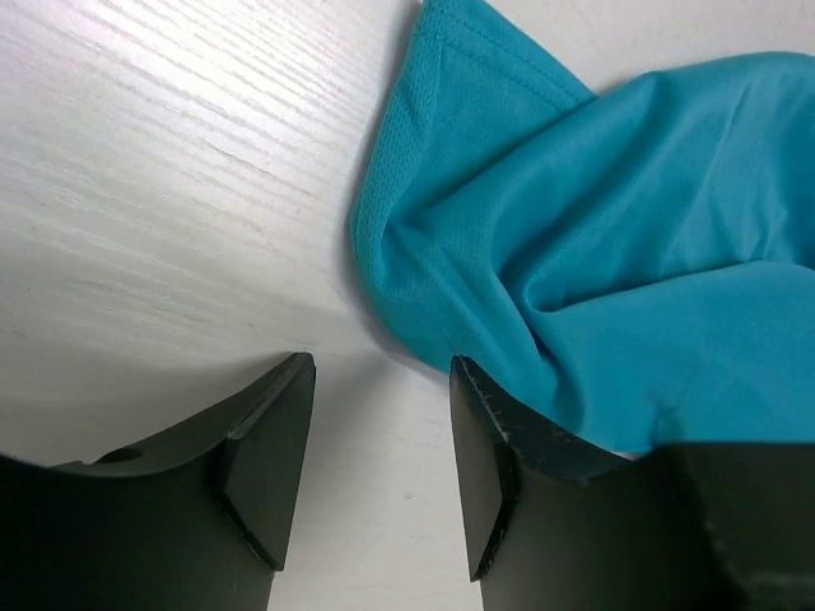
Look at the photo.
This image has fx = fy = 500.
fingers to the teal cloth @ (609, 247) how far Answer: 4.7 inches.
